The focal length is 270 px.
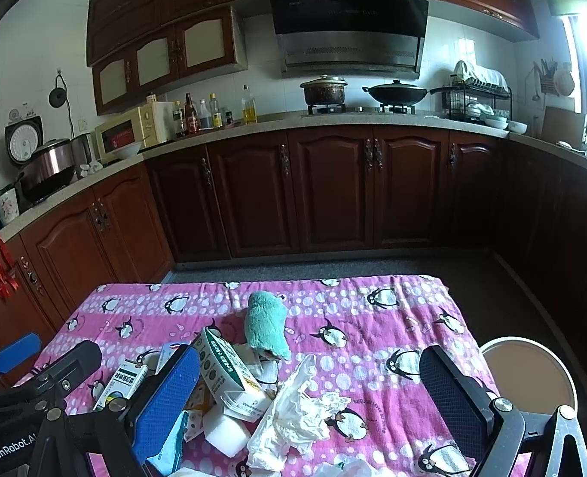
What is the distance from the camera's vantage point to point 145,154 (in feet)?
4.123

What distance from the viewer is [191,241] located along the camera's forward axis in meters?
1.490

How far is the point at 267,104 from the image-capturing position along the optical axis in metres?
1.619

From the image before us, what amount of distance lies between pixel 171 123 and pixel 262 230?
0.974 metres

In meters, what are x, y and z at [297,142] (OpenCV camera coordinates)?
(0.016, -0.462, 1.210)

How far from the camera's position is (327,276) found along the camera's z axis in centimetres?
138.8

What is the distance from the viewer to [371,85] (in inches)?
58.96

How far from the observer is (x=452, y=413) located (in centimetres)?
6.7

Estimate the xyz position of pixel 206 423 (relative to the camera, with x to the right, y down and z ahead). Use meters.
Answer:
(-0.092, 0.185, 0.212)

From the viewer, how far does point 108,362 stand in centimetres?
34.6

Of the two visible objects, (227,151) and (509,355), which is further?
(227,151)

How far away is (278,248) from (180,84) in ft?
4.318

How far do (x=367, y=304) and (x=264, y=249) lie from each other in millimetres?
1110

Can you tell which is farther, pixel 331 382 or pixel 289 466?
pixel 331 382

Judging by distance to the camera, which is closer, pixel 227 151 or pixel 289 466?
pixel 289 466

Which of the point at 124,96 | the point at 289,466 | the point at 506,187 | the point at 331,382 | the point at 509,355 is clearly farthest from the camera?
the point at 124,96

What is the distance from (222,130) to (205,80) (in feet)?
2.455

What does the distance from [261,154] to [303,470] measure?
124.8cm

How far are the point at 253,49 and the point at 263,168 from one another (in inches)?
38.41

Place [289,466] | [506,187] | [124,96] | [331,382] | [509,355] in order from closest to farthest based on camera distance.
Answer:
[289,466] < [331,382] < [509,355] < [506,187] < [124,96]

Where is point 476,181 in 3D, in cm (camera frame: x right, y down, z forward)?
(99.1, -34.7, 118.7)

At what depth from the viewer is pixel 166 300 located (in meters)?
0.490

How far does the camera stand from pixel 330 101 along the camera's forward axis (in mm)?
1288
